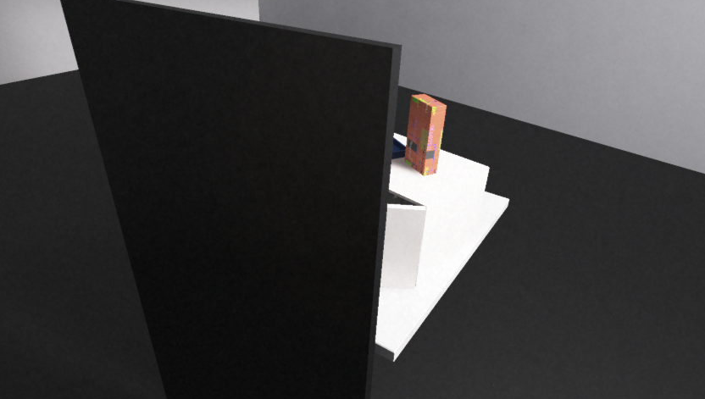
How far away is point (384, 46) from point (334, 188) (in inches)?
8.00

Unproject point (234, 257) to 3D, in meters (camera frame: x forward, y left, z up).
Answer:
(0.816, 0.214, -0.104)

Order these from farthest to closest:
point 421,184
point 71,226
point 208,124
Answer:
point 71,226 → point 421,184 → point 208,124

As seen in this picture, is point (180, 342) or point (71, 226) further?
point (71, 226)

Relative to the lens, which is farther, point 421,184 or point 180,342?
point 180,342

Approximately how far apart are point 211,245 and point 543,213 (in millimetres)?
2173

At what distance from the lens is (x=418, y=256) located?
0.971m

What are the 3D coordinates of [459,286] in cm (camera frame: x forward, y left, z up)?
(198.2, -47.2, -38.4)

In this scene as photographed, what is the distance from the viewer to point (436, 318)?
5.934 ft

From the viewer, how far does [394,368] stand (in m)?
1.592

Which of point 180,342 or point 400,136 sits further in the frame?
point 400,136

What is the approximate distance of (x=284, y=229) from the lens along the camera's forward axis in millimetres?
703

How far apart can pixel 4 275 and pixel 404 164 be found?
187.4 cm

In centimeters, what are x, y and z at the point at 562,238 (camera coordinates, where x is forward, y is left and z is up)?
(233.6, -108.8, -20.2)

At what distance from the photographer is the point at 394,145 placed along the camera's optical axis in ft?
3.873

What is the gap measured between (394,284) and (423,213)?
0.198 meters

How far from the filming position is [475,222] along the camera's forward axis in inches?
45.70

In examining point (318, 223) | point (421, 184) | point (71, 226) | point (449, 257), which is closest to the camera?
point (318, 223)

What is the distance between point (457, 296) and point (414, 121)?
3.679 feet

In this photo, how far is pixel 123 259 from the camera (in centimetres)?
205.6

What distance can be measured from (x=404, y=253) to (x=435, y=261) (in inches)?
4.84

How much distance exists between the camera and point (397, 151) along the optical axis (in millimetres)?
1111

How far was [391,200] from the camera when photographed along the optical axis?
115.9cm
